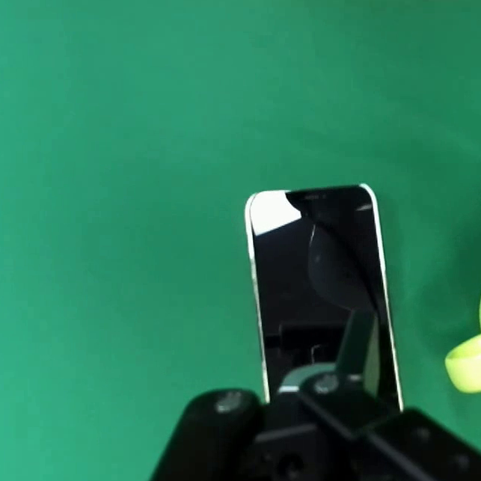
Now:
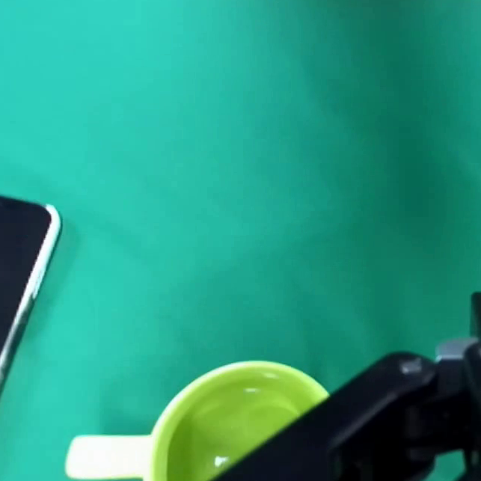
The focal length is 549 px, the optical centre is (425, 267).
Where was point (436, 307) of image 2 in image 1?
out of view
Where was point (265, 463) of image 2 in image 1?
on the gripper
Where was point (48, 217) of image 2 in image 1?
[366, 193]
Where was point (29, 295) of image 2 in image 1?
[383, 268]
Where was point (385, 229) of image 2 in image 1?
out of view
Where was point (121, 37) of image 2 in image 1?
out of view
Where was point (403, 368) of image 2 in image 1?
on the gripper
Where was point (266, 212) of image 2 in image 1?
out of view
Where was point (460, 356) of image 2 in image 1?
on the gripper
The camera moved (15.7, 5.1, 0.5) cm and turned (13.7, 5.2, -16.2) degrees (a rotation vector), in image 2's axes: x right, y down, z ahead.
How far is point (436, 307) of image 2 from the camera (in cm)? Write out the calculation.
Match in image 1: out of view, so can't triangulate
Depth by eye ≈ 39.1 cm
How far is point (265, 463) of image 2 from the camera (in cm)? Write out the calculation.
Match in image 1: it moves with the camera, so can't triangulate
Depth by eye ≈ 9.0 cm
